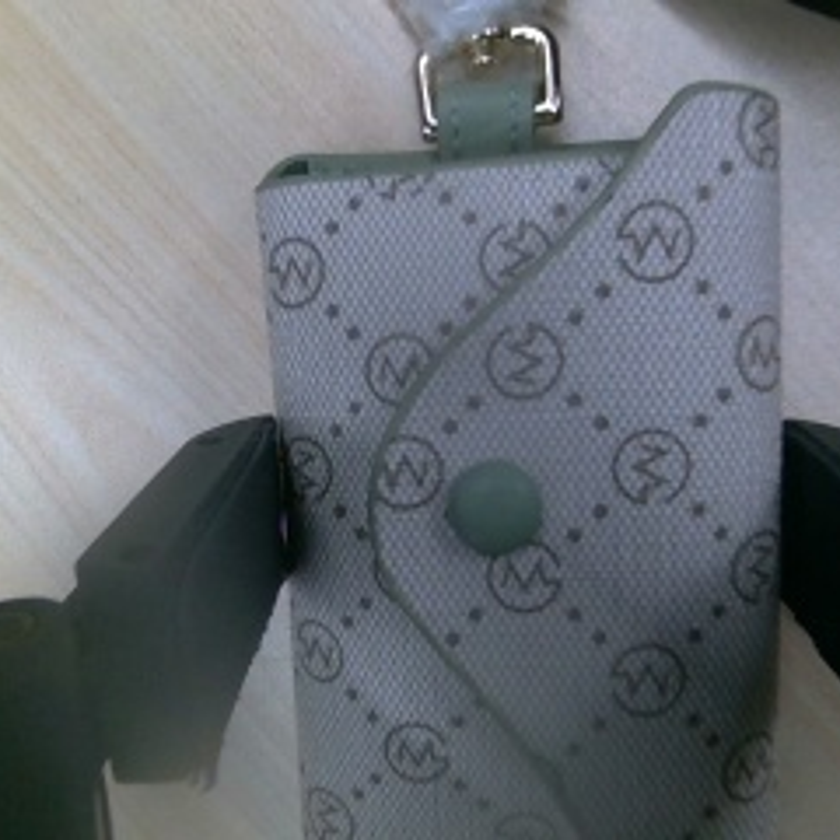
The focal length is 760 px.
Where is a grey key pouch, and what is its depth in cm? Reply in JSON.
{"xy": [530, 474], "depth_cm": 8.5}
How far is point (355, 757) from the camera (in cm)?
10.0
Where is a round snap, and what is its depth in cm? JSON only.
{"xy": [495, 509], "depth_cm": 8.5}
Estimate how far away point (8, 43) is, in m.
0.117
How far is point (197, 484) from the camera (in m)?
0.077
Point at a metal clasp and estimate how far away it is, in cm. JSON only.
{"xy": [481, 71], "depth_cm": 9.7}
